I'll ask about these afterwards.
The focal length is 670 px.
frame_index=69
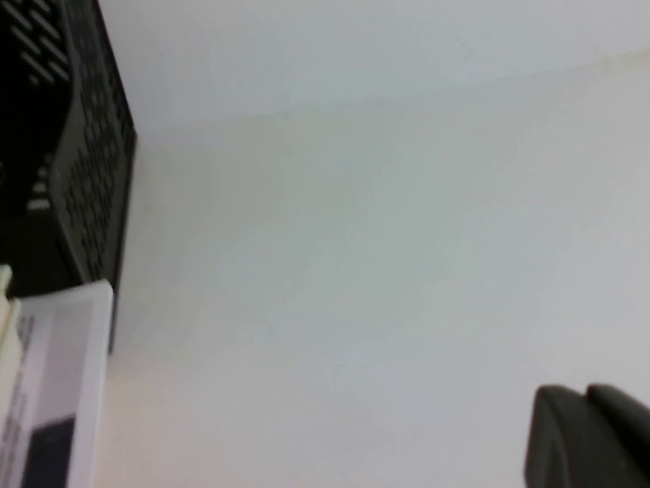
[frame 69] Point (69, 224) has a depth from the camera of 13.8 in.
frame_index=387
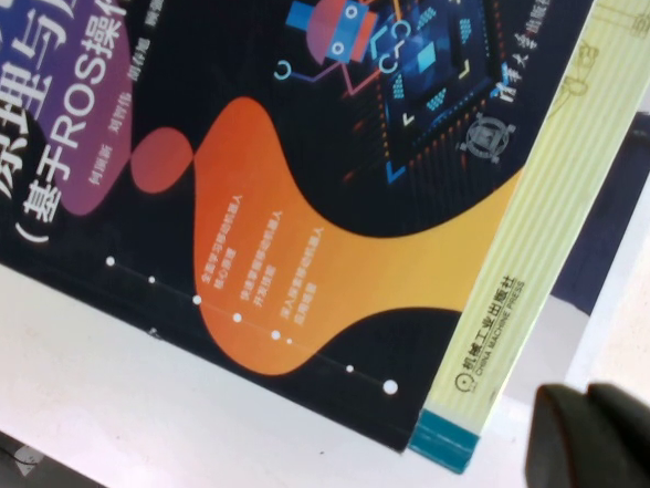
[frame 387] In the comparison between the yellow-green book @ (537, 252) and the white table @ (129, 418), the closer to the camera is the yellow-green book.
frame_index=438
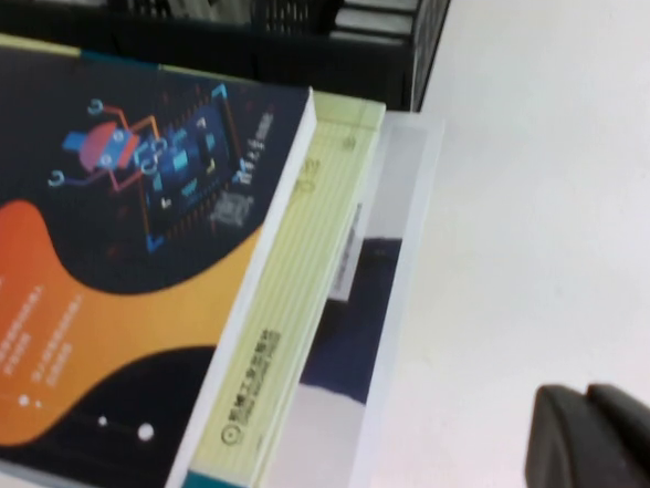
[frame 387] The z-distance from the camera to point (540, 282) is 9.1 in.
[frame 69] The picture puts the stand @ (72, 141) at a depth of 15.1 in.
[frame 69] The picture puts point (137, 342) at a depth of 15.0 in.
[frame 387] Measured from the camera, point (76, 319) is 14.4 in away.
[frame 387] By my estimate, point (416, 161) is 8.9 in from the camera.
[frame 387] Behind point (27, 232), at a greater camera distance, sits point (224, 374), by 3.5 in.
